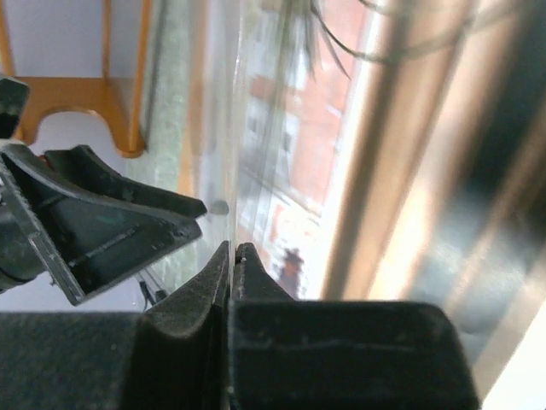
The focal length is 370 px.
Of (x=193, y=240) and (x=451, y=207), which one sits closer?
(x=451, y=207)

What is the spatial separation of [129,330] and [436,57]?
165 millimetres

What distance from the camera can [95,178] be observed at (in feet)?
0.954

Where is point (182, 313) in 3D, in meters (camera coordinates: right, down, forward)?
(-0.019, 0.022, 0.076)

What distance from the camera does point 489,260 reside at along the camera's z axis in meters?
0.152

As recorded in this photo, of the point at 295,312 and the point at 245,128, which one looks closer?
the point at 295,312

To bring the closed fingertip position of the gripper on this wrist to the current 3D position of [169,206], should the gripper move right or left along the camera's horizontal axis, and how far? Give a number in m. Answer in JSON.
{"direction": "left", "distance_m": 0.071}

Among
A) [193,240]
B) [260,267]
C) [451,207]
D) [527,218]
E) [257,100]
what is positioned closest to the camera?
[260,267]

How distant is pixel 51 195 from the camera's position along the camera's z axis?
212 mm

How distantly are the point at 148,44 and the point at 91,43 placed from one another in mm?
219

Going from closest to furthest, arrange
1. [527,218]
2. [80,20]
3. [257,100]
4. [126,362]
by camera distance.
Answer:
[126,362], [527,218], [257,100], [80,20]

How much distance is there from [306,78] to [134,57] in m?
0.336

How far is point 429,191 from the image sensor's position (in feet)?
0.553

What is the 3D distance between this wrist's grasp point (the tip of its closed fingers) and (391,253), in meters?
0.085

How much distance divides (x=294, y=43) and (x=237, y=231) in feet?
0.526

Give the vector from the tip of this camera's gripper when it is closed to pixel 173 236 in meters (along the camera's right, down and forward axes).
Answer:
(-0.050, 0.002, 0.085)

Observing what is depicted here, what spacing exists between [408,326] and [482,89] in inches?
5.53

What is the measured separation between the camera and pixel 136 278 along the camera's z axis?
0.696 meters

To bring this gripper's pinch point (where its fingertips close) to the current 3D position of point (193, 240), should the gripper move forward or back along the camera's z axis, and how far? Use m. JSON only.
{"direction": "forward", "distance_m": 0.089}

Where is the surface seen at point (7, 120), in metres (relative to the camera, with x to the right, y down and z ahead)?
(-0.181, -0.058, 0.240)

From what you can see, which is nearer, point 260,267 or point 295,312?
point 295,312

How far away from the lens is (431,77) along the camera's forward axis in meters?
0.160

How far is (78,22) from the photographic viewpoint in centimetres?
56.1

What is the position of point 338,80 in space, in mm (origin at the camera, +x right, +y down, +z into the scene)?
(35, -67, 202)

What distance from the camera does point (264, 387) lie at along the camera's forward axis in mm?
29

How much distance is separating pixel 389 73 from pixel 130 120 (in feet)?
1.325

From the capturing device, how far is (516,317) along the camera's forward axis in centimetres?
14.7
